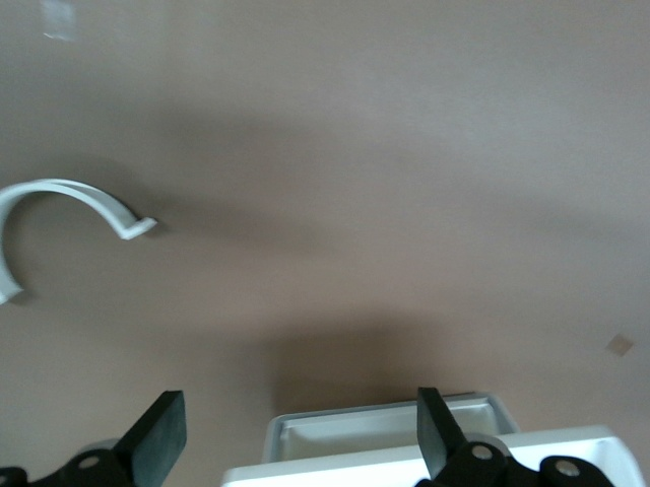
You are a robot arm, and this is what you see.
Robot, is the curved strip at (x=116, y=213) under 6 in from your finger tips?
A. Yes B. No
B
